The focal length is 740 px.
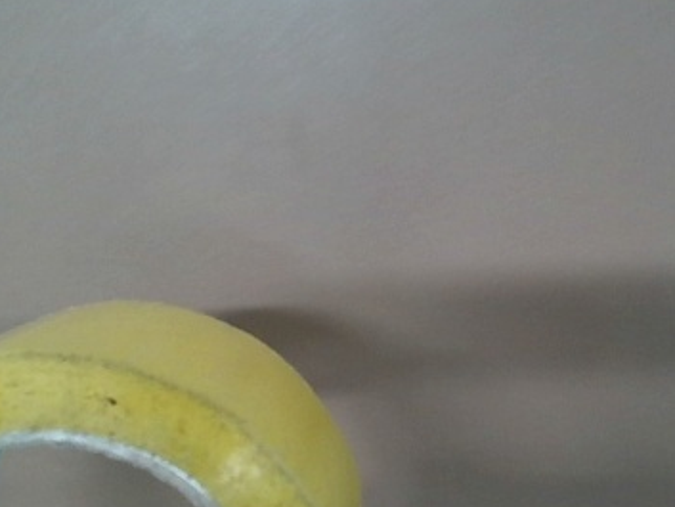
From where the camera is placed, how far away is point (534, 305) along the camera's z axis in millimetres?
227

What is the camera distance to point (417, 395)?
9.27 inches

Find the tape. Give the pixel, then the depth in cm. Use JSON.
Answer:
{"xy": [150, 410], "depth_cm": 12.7}

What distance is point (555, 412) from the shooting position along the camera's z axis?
231 mm

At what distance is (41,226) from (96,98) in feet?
0.149

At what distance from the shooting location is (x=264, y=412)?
0.138m

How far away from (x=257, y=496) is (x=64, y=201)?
146 mm

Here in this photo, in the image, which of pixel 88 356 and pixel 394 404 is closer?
pixel 88 356

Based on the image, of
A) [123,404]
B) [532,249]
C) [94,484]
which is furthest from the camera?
[94,484]

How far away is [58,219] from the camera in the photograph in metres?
0.242

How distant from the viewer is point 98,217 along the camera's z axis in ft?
0.787

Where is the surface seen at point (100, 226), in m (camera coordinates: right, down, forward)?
(-0.075, -0.008, 0.240)

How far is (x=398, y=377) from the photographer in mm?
235

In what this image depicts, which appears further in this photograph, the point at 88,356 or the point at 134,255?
the point at 134,255

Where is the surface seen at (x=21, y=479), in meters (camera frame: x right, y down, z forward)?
(-0.109, 0.078, 0.253)

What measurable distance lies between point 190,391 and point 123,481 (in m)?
0.139

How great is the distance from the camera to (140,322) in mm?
152

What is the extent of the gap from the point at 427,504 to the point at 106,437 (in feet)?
0.467
